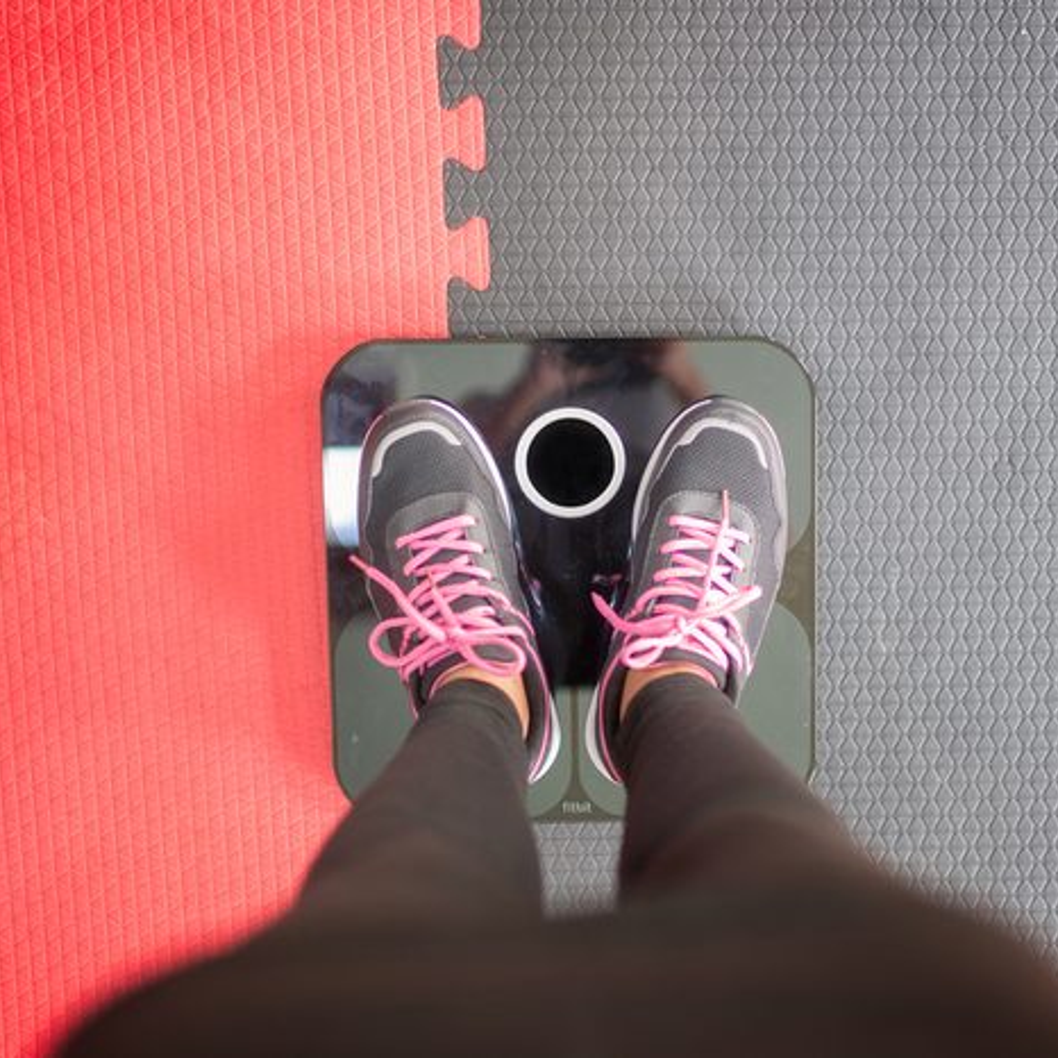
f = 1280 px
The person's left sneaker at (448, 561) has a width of 9.3 cm.
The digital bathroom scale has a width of 30.9 cm.
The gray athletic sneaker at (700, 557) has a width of 9.2 cm.
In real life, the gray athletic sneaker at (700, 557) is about 24.4 cm long.
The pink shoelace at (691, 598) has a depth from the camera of 77.8 cm.
